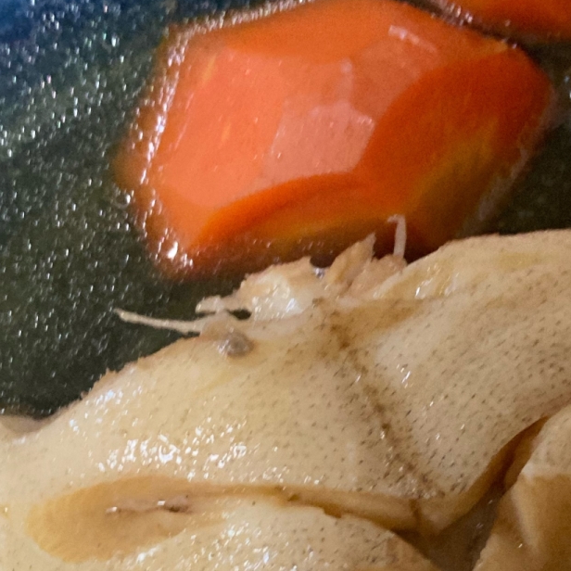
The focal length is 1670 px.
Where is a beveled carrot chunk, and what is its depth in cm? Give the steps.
Location: (324, 130)
Edges: (113, 167), (547, 89)
Apparent size = sqrt((547 - 113)^2 + (167 - 89)^2) = 441 px
Physical size: about 4.8 cm
Distance from the camera = focal length * physical size / apparent size = 1670 * 4.8 / 441 = 18.2 cm
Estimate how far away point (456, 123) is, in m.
0.182
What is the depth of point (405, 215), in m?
0.182
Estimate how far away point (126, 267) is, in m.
0.192
